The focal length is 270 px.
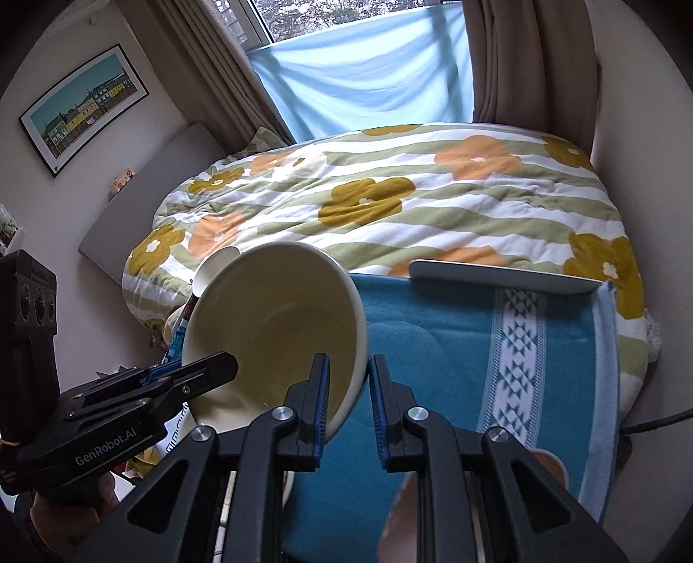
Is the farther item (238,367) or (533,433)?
(533,433)

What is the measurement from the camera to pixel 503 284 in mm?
286

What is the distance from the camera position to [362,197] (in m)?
0.757

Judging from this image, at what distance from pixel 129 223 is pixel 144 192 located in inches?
7.34

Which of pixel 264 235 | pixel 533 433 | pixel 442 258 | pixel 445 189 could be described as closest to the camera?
pixel 533 433

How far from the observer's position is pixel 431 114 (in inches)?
42.16

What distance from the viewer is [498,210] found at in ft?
1.899

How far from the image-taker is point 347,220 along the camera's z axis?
72.0 cm

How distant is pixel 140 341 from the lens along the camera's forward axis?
3.512ft

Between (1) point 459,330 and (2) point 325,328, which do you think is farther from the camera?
(1) point 459,330

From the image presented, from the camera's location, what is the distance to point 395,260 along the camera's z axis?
59.2 cm

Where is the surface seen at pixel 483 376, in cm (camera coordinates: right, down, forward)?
(14.6, 8.5, 25.1)

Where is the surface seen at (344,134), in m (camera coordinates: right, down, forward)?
(-0.013, -0.720, 1.029)

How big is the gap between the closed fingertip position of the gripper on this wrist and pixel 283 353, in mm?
50

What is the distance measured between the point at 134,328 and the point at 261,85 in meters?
1.478

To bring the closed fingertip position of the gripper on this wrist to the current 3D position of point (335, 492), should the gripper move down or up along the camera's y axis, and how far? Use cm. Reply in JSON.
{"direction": "down", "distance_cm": 17.4}

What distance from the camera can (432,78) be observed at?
910 millimetres

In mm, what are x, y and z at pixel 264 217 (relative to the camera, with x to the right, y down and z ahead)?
(-291, -280, 883)

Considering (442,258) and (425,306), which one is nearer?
(425,306)

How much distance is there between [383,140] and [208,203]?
785mm

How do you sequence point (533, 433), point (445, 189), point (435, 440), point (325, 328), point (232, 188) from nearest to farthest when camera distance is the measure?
point (435, 440), point (325, 328), point (533, 433), point (445, 189), point (232, 188)

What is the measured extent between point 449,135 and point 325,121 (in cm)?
80.2

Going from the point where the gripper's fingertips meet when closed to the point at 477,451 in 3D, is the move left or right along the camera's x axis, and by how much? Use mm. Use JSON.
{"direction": "right", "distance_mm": 37}

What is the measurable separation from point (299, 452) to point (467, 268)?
28.6 centimetres

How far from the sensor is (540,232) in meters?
0.504

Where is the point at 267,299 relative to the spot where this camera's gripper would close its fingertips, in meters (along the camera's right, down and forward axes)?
(-0.049, -0.035, 0.025)

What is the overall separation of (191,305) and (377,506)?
0.426 m
